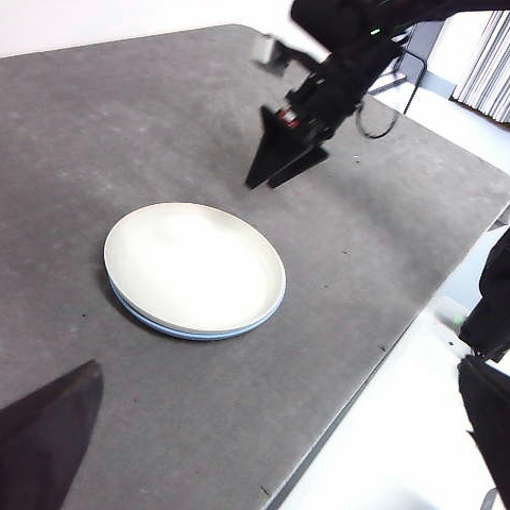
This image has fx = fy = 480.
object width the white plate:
20.1 centimetres
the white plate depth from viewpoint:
55.8 centimetres
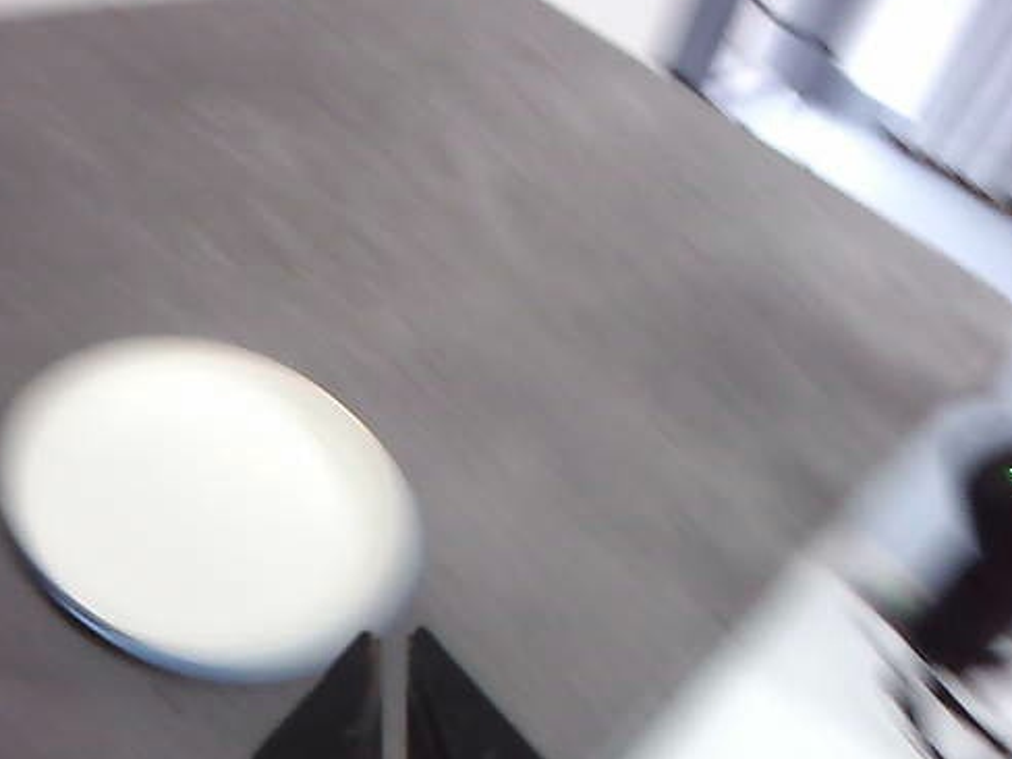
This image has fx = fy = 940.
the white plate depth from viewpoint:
51.4 centimetres
